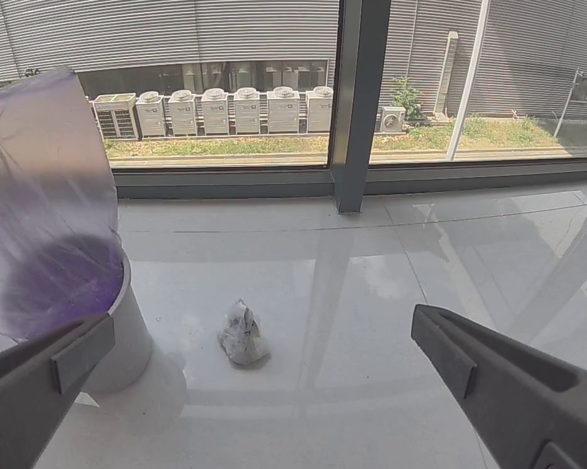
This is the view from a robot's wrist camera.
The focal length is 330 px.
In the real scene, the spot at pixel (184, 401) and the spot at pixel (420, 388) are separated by 43.3 centimeters, point to point.
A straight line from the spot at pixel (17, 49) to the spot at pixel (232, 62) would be 66.8 centimeters long.
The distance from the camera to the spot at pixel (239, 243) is 85.3 centimeters.
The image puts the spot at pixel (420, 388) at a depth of 60.4 centimeters.
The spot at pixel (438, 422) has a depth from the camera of 55.8 centimeters.
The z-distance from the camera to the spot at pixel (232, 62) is 77.8 centimeters.
